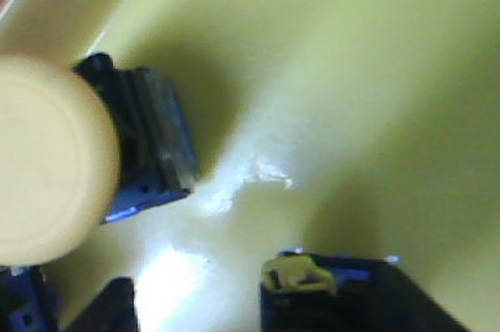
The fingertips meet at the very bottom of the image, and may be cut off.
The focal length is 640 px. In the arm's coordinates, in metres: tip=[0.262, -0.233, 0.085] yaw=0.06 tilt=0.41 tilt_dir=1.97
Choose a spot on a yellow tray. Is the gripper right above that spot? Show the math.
Yellow tray: at (411, 46)
Spot straight below the gripper: (263, 322)
Gap right in the image ≈ 0.034 m
Gap up in the image ≈ 0.061 m
Image right, in the arm's axes = (cos(yaw), sin(yaw)) = (cos(0.06), sin(0.06)) = (0.998, 0.060)
Image up, in the arm's axes = (-sin(yaw), cos(yaw)) = (-0.060, 0.998)
Move = gap right * image right + gap up * image up = 0.034 * (0.998, 0.060) + 0.061 * (-0.060, 0.998) = (0.030, 0.063) m
New position = tip + move = (0.262, -0.233) + (0.030, 0.063) = (0.292, -0.170) m
Distance to move = sqrt(0.030^2 + 0.063^2) = 0.070 m
Lined up (within 0.02 m)? 0.070 >= 0.02, so no
